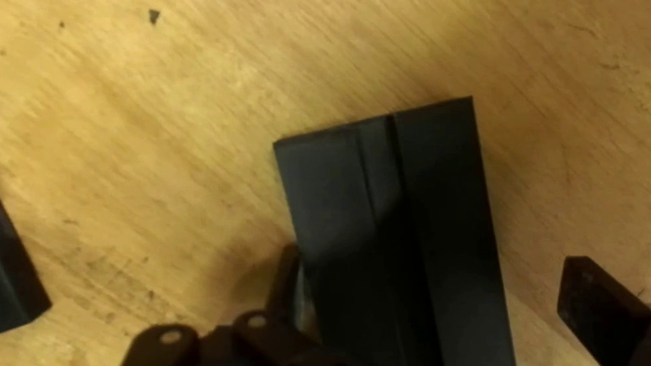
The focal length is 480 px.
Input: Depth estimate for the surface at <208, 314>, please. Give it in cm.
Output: 17.1 centimetres
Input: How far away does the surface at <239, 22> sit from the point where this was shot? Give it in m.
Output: 0.157 metres
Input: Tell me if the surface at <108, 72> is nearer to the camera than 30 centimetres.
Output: Yes
